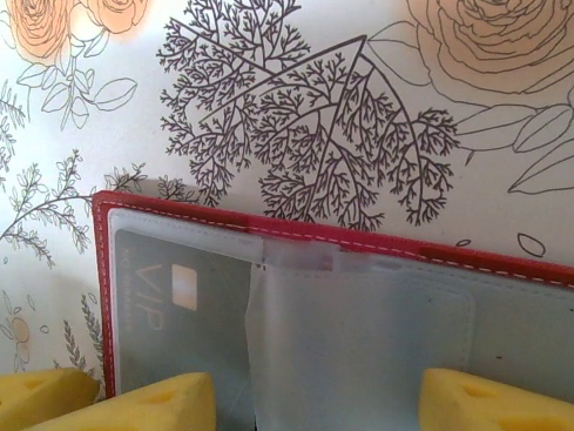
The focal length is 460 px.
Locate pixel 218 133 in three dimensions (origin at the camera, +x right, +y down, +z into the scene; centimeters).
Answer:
(-1.7, -2.1, 11.9)

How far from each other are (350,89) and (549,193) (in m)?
0.044

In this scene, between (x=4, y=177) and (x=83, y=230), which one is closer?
(x=83, y=230)

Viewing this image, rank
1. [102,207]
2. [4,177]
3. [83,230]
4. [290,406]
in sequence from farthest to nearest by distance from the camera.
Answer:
1. [4,177]
2. [83,230]
3. [102,207]
4. [290,406]

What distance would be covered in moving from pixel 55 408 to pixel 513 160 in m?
0.155

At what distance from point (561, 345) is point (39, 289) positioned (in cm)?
17.8

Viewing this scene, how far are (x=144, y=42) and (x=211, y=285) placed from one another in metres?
0.070

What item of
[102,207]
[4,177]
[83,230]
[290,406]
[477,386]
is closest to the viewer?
[477,386]

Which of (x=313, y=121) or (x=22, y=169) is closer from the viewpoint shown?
(x=313, y=121)

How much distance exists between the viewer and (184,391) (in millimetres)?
81

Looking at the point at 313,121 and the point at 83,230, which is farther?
the point at 83,230

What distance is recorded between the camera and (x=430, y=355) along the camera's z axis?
89mm

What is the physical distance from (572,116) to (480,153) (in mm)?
16

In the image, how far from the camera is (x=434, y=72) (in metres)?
0.086

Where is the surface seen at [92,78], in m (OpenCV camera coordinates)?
(-0.060, -0.042, 0.144)

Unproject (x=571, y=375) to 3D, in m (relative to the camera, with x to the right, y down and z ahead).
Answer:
(0.049, 0.028, 0.076)

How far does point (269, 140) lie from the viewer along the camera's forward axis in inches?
4.35

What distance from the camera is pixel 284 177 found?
0.109 metres

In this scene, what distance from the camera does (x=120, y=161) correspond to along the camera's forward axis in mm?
143

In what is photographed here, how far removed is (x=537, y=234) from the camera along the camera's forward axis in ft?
0.263

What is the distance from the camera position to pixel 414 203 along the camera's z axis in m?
0.092

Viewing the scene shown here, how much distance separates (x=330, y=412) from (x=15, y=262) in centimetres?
15.1

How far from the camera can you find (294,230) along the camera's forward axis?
4.07 inches
